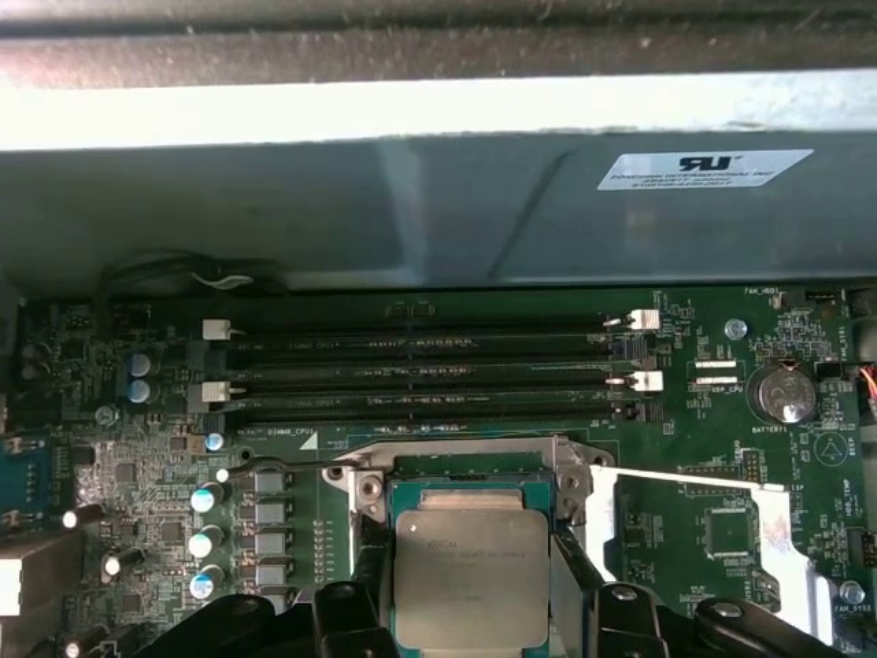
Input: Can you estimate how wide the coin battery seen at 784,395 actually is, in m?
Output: Roughly 0.022 m
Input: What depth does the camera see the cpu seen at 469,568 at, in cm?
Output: Roughly 14.8 cm
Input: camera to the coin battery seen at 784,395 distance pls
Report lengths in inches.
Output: Roughly 7.5 in
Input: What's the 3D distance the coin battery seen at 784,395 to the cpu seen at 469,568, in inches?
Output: Roughly 5.0 in
